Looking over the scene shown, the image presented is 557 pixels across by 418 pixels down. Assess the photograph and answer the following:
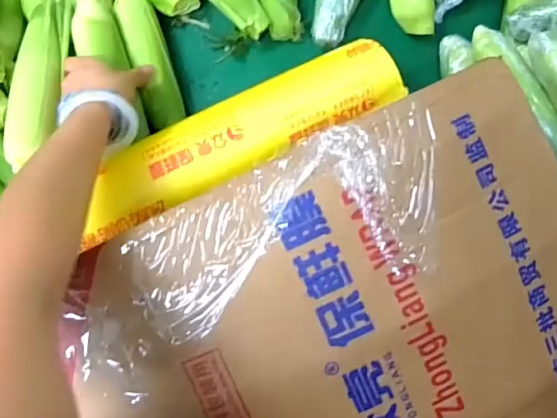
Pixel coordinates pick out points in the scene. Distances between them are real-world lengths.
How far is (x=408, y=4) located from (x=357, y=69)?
5.20 inches

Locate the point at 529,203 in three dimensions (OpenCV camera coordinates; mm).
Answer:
(191, -2, 352)

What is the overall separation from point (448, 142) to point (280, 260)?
0.150 meters

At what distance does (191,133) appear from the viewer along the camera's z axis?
0.461 metres

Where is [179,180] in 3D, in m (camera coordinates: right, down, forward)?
(-0.090, -0.026, 0.453)

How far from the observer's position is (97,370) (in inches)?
13.70

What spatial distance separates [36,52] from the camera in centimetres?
48.5

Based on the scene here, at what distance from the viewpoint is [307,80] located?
1.580ft

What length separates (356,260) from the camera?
354 millimetres

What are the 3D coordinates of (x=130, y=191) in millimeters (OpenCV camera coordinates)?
(-136, -15, 450)

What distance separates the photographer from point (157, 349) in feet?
1.147

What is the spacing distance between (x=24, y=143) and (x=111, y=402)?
0.938 ft

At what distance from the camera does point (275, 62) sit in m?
0.584

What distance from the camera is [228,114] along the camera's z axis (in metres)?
0.468

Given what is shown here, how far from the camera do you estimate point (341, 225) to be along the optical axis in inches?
13.98
